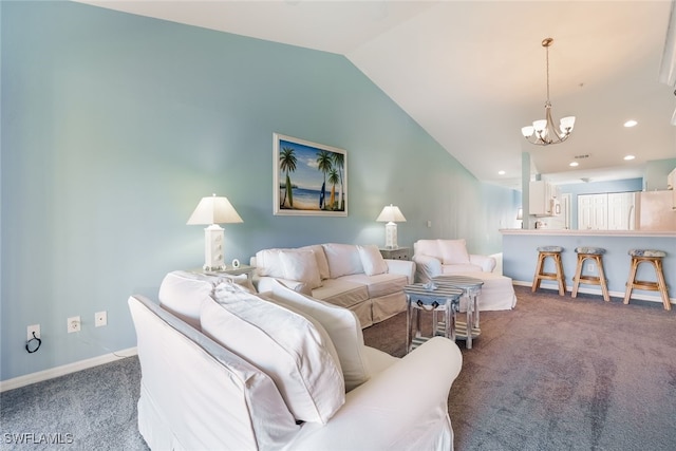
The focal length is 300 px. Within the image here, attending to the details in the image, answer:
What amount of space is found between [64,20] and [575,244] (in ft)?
21.0

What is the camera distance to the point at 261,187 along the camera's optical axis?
11.1ft

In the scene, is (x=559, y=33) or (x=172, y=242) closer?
(x=172, y=242)

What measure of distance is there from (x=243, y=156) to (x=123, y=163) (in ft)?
3.59

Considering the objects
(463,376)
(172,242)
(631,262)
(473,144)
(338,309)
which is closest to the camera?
(338,309)

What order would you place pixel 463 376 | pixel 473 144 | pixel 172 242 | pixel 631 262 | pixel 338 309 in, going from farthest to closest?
pixel 473 144 > pixel 631 262 > pixel 172 242 > pixel 463 376 > pixel 338 309

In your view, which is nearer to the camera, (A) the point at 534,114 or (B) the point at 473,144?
(A) the point at 534,114

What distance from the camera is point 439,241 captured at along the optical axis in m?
4.66

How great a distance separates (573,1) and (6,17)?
4726mm

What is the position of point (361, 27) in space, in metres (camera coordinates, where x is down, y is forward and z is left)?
(-2.32, 3.54, -0.28)

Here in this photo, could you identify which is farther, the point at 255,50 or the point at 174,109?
the point at 255,50

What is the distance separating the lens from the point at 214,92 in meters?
2.97

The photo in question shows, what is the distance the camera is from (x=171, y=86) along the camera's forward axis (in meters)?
2.69

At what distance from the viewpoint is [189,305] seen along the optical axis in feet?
4.42

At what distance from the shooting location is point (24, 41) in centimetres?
203

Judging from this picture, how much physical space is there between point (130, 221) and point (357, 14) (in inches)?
119

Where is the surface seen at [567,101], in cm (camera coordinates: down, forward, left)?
(-184, 448, -342)

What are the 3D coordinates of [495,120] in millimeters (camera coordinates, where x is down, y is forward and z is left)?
(-1809, 5211, -2732)

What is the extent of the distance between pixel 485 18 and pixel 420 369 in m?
3.87

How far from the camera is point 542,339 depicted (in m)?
2.74

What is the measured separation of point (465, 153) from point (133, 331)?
260 inches

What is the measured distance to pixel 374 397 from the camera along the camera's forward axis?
3.09 ft

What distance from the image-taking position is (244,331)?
3.10ft
